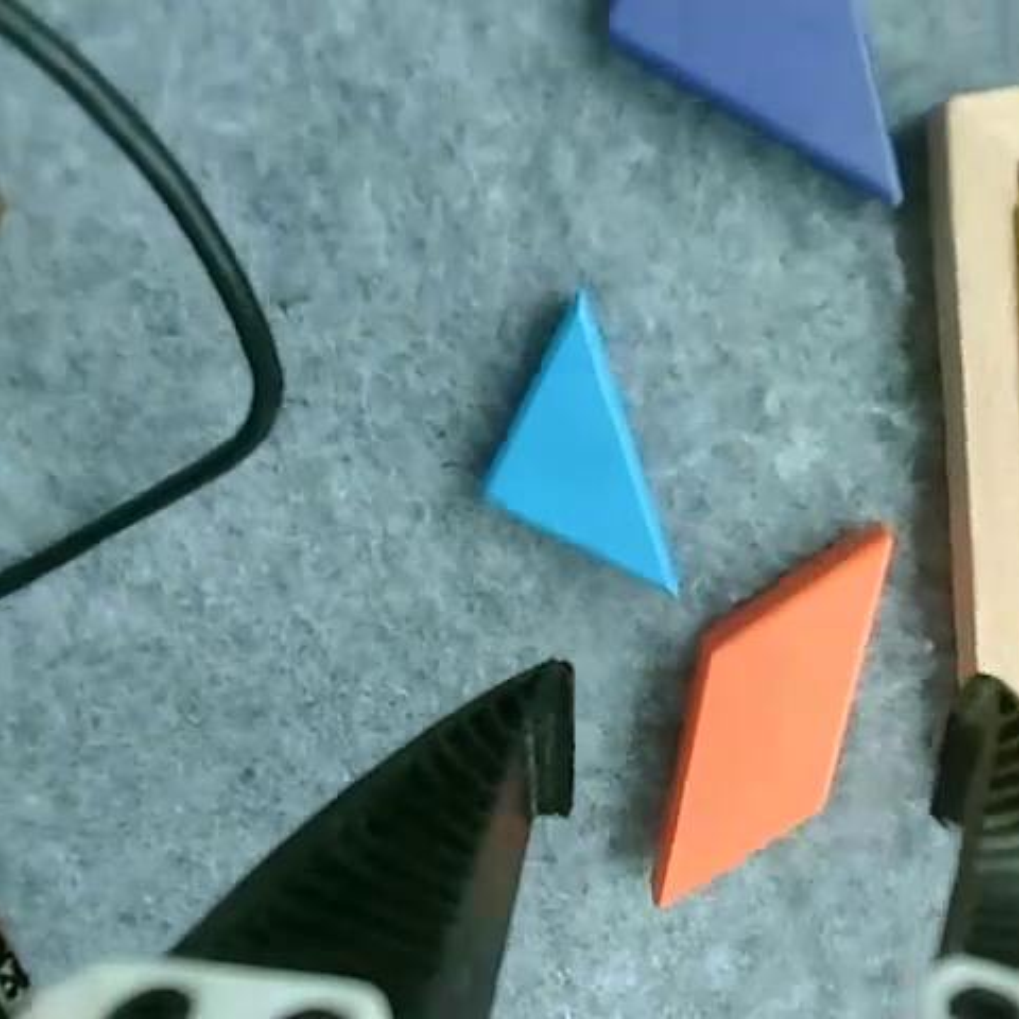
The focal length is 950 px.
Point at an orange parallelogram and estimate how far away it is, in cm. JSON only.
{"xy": [769, 712], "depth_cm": 15.5}
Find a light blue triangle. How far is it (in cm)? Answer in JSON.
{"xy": [578, 455], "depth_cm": 14.1}
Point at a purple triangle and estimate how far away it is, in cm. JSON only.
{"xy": [769, 64], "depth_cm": 12.8}
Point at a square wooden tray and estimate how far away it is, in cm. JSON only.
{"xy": [975, 383], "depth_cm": 14.1}
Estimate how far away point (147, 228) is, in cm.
13.9
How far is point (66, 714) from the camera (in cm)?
16.0
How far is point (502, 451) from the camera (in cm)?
14.2
